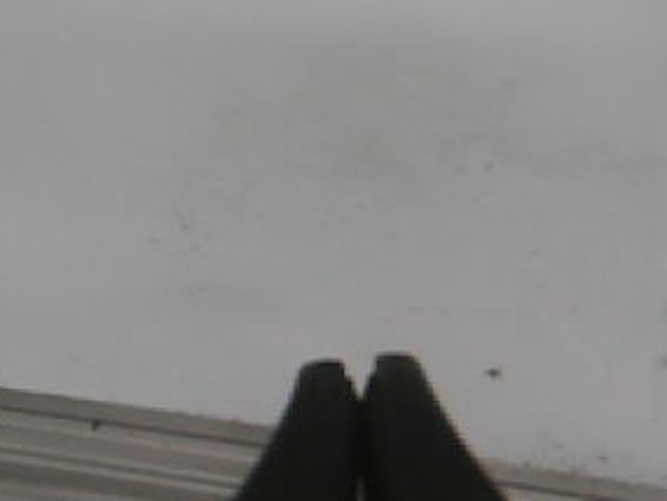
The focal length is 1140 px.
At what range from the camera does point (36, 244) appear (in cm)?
18.7

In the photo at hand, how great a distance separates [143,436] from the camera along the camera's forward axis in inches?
6.35

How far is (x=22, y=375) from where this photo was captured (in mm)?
177

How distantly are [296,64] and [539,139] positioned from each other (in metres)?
0.041

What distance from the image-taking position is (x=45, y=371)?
0.177 meters

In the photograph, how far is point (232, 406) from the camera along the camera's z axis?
175mm

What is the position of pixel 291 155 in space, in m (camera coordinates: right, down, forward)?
(-0.007, -0.015, 0.185)

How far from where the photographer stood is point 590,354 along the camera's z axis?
0.593 ft

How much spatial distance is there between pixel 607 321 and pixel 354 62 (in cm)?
5.7

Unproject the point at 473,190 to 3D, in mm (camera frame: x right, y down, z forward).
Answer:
(22, -9, 182)

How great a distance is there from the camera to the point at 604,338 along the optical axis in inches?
7.14

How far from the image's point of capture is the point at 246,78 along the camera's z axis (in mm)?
185

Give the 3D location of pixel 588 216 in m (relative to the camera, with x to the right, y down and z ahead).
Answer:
(0.040, -0.005, 0.180)

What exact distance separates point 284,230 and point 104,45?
0.042 meters

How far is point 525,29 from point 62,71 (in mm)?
76

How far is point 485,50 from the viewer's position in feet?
0.598

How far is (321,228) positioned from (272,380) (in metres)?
0.025

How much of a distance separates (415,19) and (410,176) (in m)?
0.026
